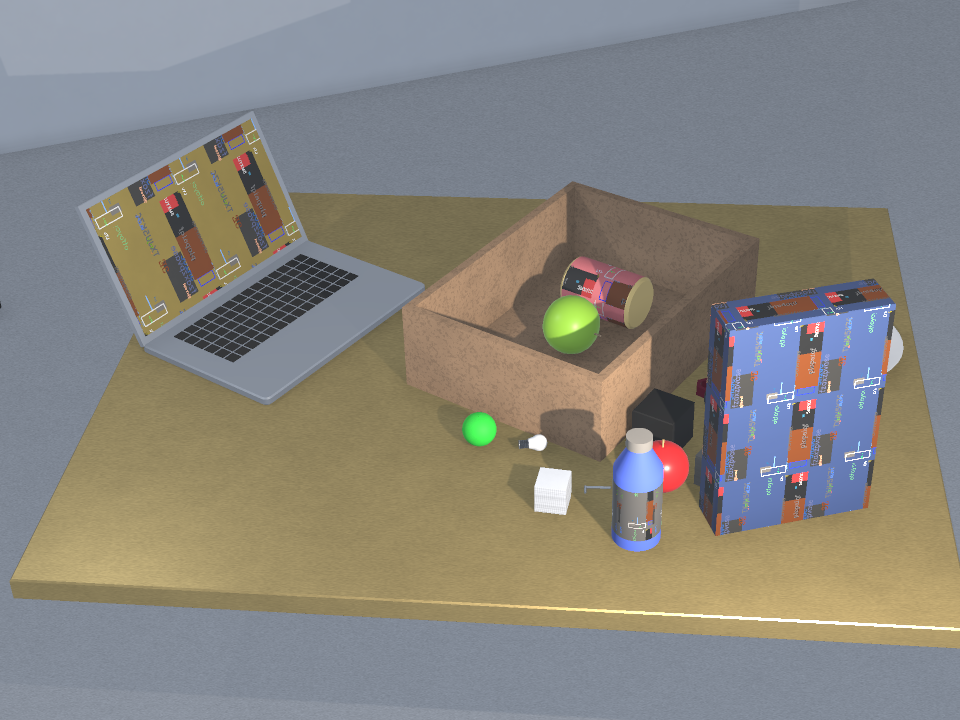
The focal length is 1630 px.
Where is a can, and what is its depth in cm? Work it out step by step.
Pixel: (609, 291)
Edge pixels: (562, 278), (650, 307)
Span in pixels = √((650 − 562)² + (307 − 278)²) = 93 px
Actual span ≈ 12.7 cm
Distance = focal length × actual span ÷ span in pixels = 1630 × 12.7 ÷ 93 = 222.6 cm
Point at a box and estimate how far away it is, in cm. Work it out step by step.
Pixel: (793, 404)
Edge pixels: (705, 401), (880, 412)
Span in pixels = √((880 − 705)² + (412 − 401)²) = 175 px
Actual span ≈ 19.9 cm
Distance = focal length × actual span ÷ span in pixels = 1630 × 19.9 ÷ 175 = 185.4 cm
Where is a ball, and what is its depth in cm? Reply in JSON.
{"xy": [479, 429], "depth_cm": 200.9}
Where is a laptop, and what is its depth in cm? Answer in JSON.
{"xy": [233, 268], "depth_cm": 234.0}
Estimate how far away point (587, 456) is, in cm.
201.3
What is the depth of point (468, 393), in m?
2.087
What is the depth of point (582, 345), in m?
2.158
